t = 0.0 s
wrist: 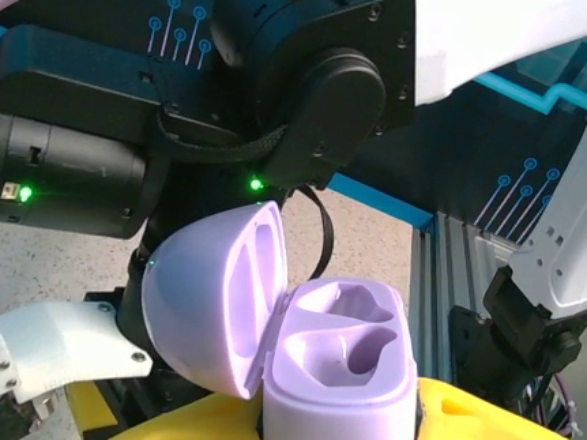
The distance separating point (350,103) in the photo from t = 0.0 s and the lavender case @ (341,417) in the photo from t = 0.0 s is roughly 139mm.
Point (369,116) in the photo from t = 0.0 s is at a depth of 190mm.
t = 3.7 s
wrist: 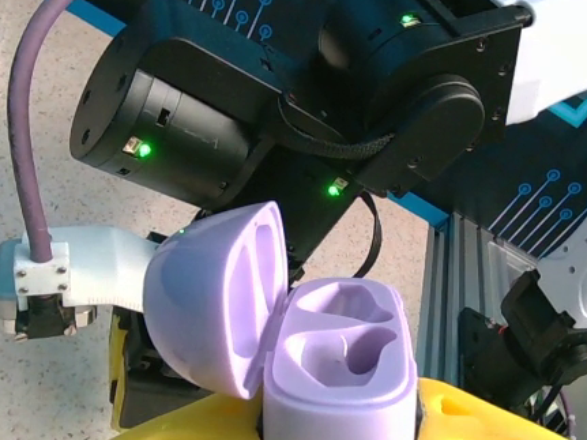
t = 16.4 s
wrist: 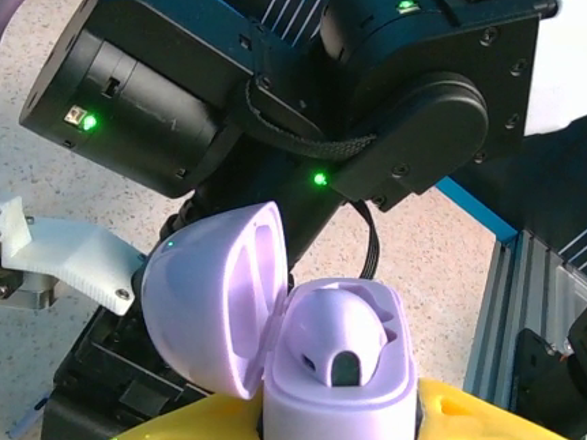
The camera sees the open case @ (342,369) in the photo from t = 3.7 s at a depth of 76mm.
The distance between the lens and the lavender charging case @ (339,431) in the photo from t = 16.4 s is 60mm.
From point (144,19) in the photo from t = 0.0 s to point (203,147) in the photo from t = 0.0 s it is 627mm.
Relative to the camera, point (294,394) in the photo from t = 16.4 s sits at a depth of 63mm.
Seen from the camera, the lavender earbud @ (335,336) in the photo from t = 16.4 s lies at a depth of 65mm.
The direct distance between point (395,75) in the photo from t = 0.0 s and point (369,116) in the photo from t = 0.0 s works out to 21mm.
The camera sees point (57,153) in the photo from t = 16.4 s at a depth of 427mm.
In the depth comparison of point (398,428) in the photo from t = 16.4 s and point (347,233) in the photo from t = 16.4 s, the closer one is point (398,428) in the photo from t = 16.4 s.
